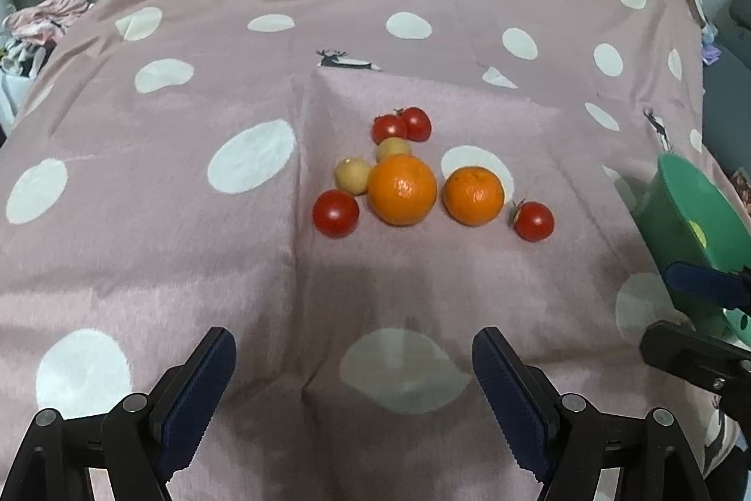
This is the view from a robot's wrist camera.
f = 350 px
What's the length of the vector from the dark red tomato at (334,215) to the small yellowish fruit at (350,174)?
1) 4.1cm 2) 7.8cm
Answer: 1
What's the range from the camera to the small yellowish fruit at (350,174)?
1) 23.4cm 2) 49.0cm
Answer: 1
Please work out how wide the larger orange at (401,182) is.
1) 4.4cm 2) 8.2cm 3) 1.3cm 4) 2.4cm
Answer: 1
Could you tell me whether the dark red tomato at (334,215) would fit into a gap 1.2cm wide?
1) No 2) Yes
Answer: 1
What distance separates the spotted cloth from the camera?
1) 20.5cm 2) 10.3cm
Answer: 1
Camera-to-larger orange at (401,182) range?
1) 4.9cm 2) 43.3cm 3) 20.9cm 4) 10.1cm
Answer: 3
